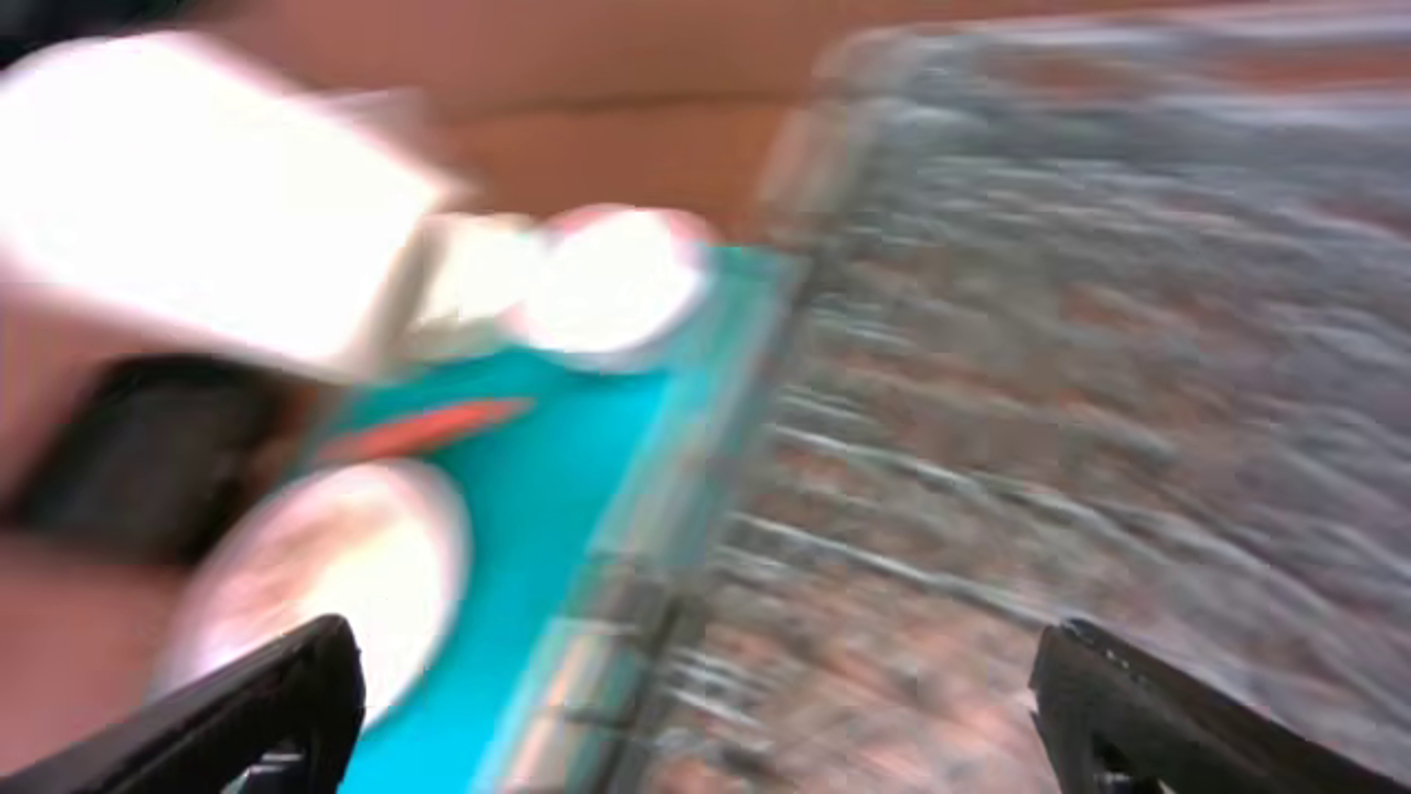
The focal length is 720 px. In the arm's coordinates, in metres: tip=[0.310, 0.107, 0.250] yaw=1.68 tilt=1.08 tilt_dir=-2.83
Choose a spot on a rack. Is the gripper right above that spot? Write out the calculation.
Rack: pixel (1059, 442)
Where the gripper would land: below the picture
Gap right in the picture ≈ 0.096 m
Gap up in the picture ≈ 0.156 m
Picture right, in the arm's axes = (cos(yaw), sin(yaw)) = (cos(1.68), sin(1.68)) = (-0.109, 0.994)
Picture up, in the arm's axes = (-sin(yaw), cos(yaw)) = (-0.994, -0.109)
Move = gap right × picture right + gap up × picture up = 0.096 × (-0.109, 0.994) + 0.156 × (-0.994, -0.109) = (-0.166, 0.078) m
Goal = tip + move = (0.310, 0.107) + (-0.166, 0.078) = (0.144, 0.185) m
Distance to move = √((-0.166)² + 0.078²) = 0.183 m
Lined up (within 0.02 m)? 0.183 ≥ 0.02, so no
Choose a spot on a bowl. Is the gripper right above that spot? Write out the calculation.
Bowl: pixel (596, 279)
Where the gripper would land: below the picture
Gap right in the picture ≈ -0.154 m
Gap up in the picture ≈ 0.315 m
Picture right, in the arm's axes = (cos(yaw), sin(yaw)) = (cos(1.68), sin(1.68)) = (-0.109, 0.994)
Picture up, in the arm's axes = (-sin(yaw), cos(yaw)) = (-0.994, -0.109)
Move = gap right × picture right + gap up × picture up = -0.154 × (-0.109, 0.994) + 0.315 × (-0.994, -0.109) = (-0.296, -0.187) m
Goal = tip + move = (0.310, 0.107) + (-0.296, -0.187) = (0.014, -0.080) m
Distance to move = √((-0.296)² + (-0.187)²) = 0.350 m
Lined up (within 0.02 m)? 0.350 ≥ 0.02, so no
